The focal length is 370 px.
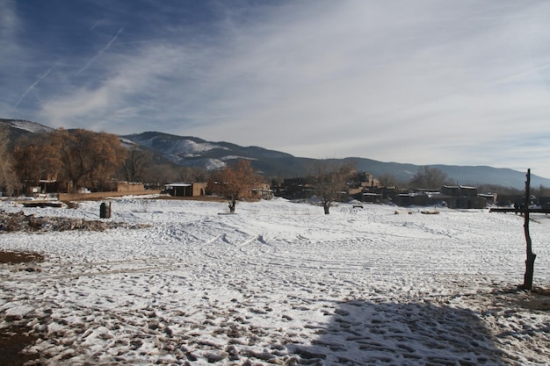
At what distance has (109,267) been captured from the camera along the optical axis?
1256 centimetres

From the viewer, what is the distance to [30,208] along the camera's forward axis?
31.4 metres

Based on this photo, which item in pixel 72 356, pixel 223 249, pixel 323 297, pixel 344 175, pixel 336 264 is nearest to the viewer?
pixel 72 356

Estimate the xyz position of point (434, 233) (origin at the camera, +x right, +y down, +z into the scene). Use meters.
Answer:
(13.67, 4.37, 31.58)

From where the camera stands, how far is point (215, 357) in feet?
18.4

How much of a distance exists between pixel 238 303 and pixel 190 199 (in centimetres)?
5039

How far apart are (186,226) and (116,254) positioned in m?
8.96

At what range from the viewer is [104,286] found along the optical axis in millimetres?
9758

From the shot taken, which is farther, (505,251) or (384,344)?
(505,251)

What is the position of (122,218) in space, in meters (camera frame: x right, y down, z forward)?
(-12.05, 2.85, 29.12)

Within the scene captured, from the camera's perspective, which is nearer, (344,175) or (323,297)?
(323,297)

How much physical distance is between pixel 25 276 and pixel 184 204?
125ft

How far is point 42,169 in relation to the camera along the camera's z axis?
63562mm

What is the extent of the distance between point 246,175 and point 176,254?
119 ft

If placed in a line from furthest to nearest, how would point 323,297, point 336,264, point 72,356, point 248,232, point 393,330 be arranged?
point 248,232 → point 336,264 → point 323,297 → point 393,330 → point 72,356

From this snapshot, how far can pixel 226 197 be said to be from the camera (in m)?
49.2

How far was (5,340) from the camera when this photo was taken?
597 centimetres

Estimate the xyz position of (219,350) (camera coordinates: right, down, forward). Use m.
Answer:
(-0.89, 2.67, 5.87)

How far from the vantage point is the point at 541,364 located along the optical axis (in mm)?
5574

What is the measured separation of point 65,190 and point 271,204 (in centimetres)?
3657

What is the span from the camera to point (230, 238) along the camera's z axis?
20.9m

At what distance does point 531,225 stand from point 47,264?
5404 centimetres

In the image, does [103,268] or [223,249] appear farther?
[223,249]
